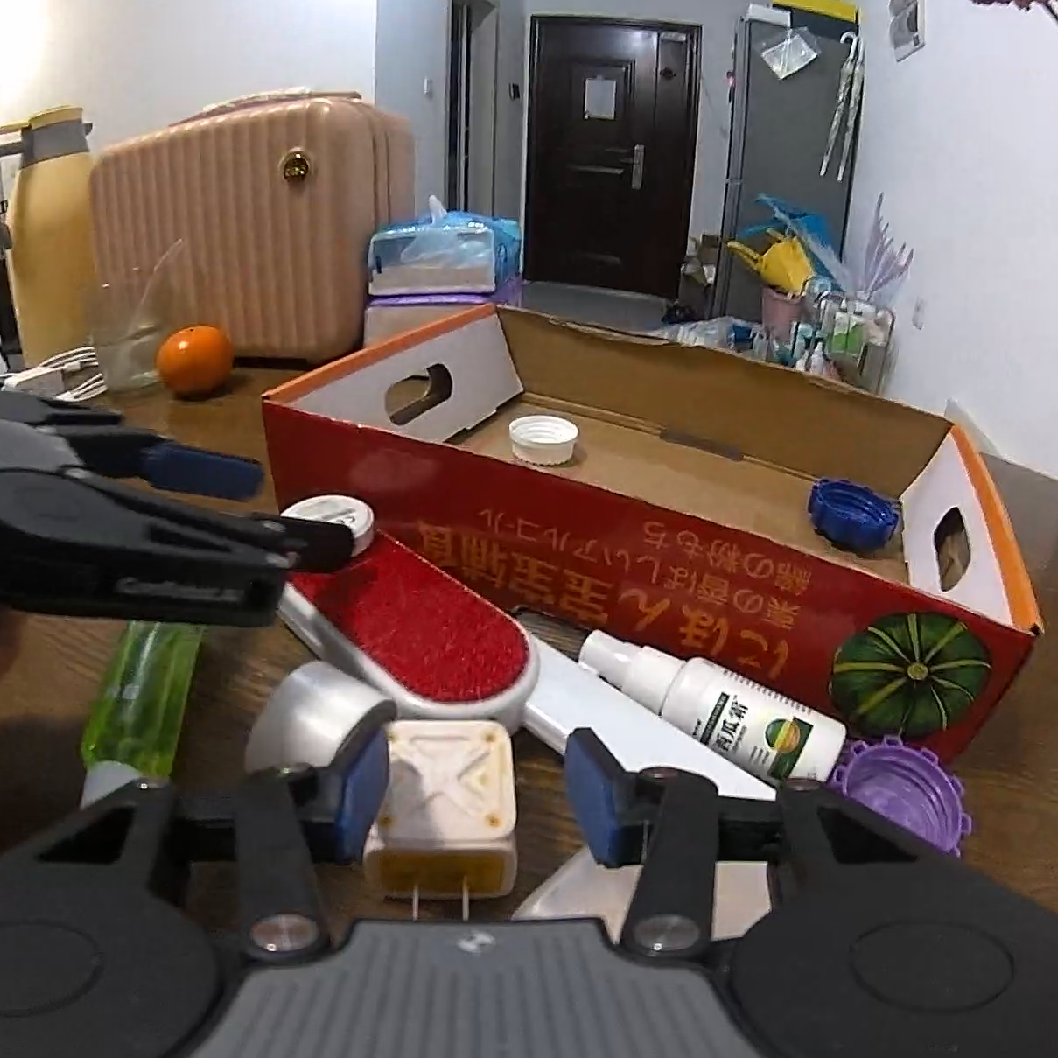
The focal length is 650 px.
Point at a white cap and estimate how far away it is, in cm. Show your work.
Position in the image: (545, 439)
Edge pixels: (510, 440), (577, 440)
Size in pixels = 577 - 510 = 67 px
Real size ≈ 3.9 cm
Distance from the camera = focal length · real size / size in pixels = 650 · 3.9 / 67 = 37.8 cm
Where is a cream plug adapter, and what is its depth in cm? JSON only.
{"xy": [446, 811], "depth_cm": 15.9}
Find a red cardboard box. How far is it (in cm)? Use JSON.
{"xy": [652, 571], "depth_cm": 22.3}
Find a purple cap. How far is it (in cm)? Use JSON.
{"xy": [906, 789], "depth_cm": 17.2}
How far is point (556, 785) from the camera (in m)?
0.203
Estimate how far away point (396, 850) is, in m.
0.152
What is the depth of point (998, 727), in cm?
21.4
